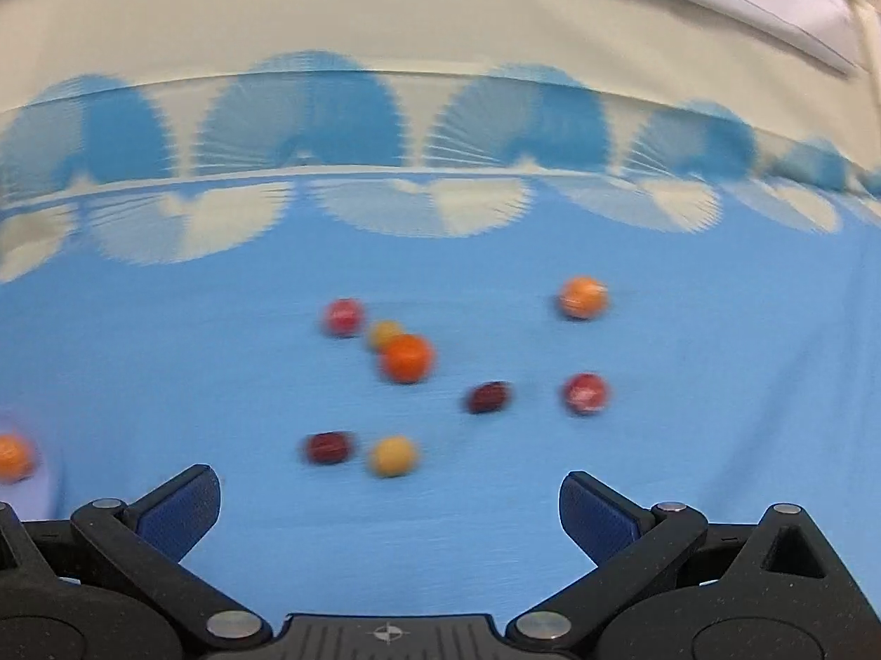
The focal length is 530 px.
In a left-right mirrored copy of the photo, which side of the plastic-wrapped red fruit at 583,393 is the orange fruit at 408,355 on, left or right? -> Right.
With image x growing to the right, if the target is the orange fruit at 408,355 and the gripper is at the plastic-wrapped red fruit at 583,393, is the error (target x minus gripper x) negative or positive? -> Negative.
